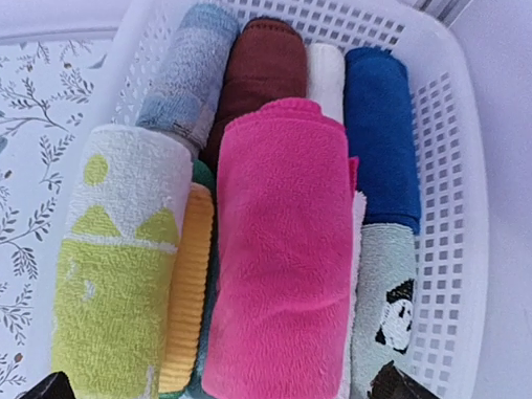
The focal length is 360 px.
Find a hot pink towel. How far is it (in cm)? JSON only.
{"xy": [285, 182], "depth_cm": 17.3}
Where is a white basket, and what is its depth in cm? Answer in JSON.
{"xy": [344, 15], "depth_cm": 25.6}
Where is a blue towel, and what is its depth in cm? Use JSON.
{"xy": [378, 101], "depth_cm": 25.7}
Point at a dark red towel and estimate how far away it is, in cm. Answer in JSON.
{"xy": [266, 71], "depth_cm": 25.6}
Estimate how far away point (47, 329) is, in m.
0.165
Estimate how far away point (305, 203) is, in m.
0.171
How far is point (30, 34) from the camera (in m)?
0.329
